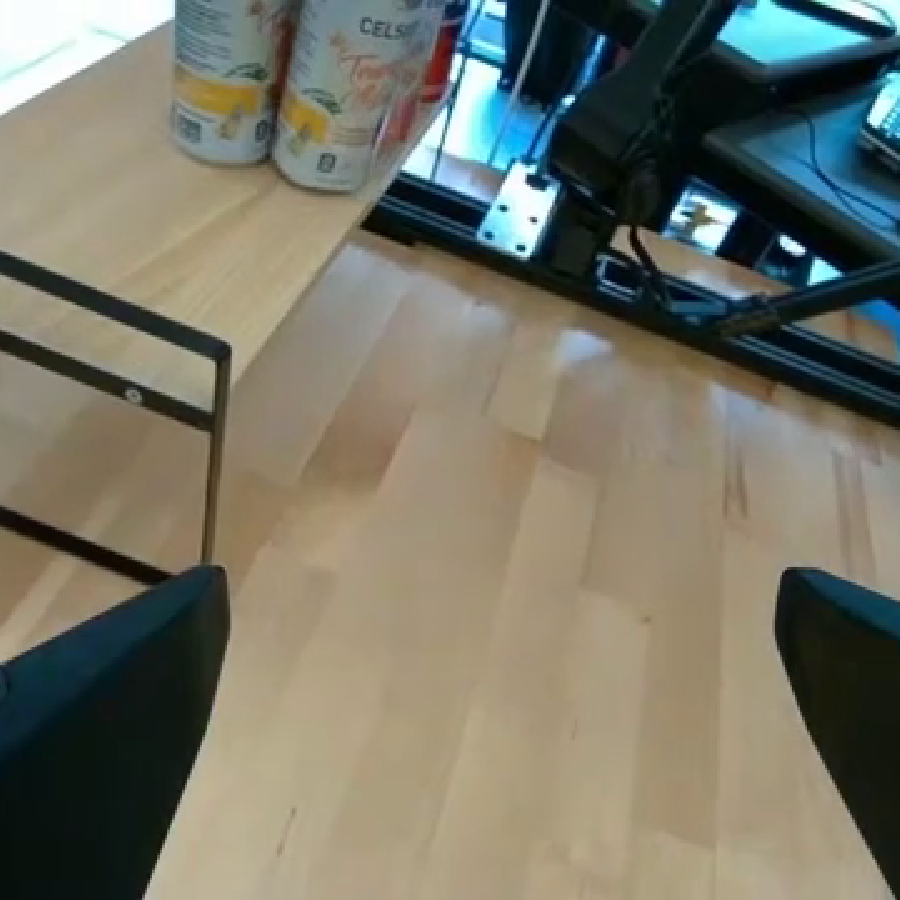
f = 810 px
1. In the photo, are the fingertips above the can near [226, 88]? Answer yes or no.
No.
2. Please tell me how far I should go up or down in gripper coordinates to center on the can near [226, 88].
9.3 cm up.
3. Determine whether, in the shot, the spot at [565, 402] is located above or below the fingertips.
Above.
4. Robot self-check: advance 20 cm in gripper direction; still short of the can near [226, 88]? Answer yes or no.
Yes.
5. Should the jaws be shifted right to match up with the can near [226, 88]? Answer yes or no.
No.
